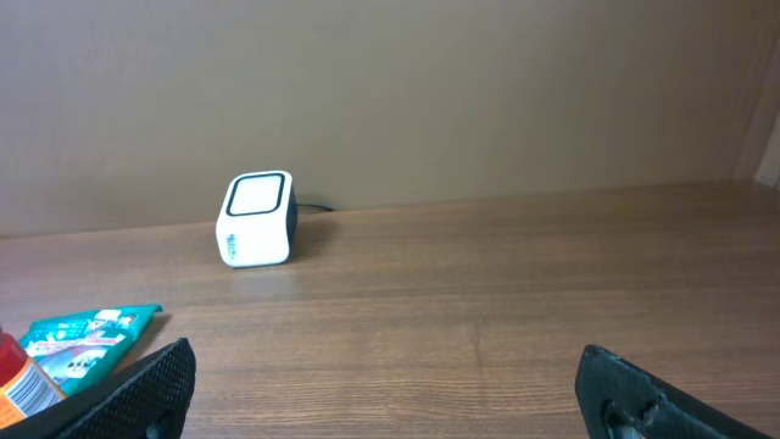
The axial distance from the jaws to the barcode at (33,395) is 3 in.
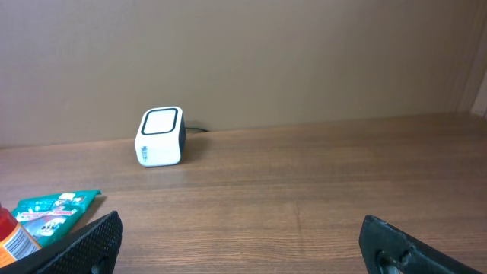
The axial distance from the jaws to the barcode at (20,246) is 3 in.
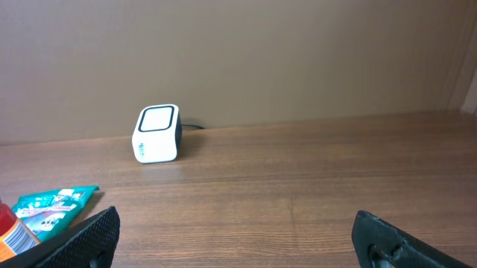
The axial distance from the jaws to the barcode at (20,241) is 3 in.
